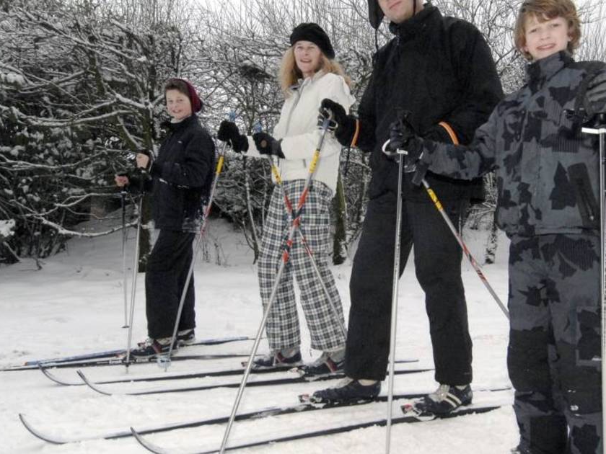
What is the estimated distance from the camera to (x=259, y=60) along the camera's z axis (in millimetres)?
10418

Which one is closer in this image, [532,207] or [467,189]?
[532,207]

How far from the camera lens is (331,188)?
344cm

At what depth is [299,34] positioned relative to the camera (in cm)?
331

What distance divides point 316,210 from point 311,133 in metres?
0.43

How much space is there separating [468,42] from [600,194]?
1040 millimetres

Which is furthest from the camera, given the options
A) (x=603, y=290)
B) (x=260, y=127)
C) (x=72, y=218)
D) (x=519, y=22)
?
(x=72, y=218)

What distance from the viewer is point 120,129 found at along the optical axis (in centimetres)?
951

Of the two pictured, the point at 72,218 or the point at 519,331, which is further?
the point at 72,218

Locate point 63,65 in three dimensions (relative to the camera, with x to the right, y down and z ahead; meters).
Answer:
(-3.98, -2.69, 10.22)

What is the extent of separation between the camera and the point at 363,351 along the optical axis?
8.67 feet

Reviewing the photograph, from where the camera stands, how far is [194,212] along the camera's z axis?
407 cm

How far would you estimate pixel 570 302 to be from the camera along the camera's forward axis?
187 centimetres

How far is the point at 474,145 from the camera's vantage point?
2261 mm

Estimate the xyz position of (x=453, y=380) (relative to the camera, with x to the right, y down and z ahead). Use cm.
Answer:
(62, 64, 247)

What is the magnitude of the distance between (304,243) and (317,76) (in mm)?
933

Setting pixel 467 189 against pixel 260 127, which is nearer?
pixel 467 189

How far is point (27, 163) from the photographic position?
9452 mm

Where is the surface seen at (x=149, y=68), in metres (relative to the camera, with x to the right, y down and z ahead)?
(-2.42, -2.51, 9.66)

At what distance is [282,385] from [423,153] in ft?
4.91

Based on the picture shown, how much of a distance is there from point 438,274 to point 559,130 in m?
0.79

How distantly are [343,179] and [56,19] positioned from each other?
17.3 ft

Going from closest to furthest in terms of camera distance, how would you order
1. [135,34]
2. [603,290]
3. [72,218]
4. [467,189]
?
[603,290] < [467,189] < [135,34] < [72,218]
